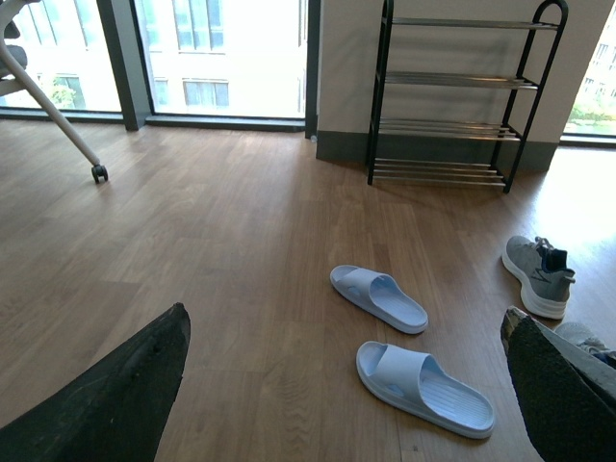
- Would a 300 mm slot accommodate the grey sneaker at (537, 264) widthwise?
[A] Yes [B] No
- A
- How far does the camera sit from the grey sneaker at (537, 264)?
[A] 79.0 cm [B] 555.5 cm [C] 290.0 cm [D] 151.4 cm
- A
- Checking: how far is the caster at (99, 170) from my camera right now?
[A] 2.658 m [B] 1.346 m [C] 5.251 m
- B
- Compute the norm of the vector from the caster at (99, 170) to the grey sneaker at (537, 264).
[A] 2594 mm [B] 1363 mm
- B
